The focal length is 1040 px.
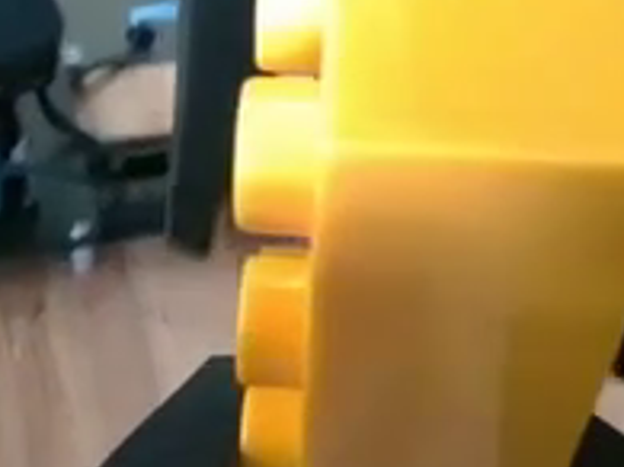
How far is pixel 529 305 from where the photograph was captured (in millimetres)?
67

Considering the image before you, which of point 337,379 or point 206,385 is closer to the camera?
point 337,379

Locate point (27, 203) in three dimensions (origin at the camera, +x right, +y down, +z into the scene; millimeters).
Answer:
(-157, -17, 565)

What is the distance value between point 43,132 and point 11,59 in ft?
0.240

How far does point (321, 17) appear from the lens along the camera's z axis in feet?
0.247

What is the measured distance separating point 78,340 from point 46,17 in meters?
0.163

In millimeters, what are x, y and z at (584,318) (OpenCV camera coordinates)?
(17, 5, 67)

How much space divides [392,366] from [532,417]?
1.1cm

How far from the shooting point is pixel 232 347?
0.532 meters

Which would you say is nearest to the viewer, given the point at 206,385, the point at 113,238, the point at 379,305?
the point at 379,305

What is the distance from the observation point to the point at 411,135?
6.1 centimetres

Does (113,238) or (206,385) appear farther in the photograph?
(113,238)

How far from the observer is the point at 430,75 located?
0.065m

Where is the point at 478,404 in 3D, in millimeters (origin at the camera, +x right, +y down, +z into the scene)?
(11, 12, 73)

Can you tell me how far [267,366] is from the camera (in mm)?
79

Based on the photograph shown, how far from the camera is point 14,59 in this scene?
505mm

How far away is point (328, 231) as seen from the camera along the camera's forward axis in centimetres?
6.4

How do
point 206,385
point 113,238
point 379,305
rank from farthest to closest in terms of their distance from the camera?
1. point 113,238
2. point 206,385
3. point 379,305

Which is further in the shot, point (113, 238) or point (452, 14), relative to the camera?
point (113, 238)

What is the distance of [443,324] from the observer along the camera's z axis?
0.068 meters

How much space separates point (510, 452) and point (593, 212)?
0.073ft
